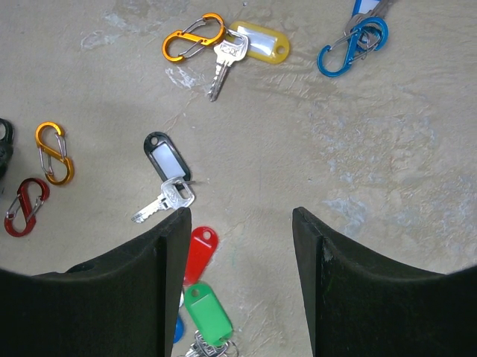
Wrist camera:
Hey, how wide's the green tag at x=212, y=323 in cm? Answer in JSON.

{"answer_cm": 2.3}

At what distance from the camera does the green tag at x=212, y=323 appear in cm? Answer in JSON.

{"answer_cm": 21.5}

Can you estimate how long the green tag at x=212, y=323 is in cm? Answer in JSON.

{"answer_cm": 4.9}

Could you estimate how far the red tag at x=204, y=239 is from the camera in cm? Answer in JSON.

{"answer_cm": 21.9}

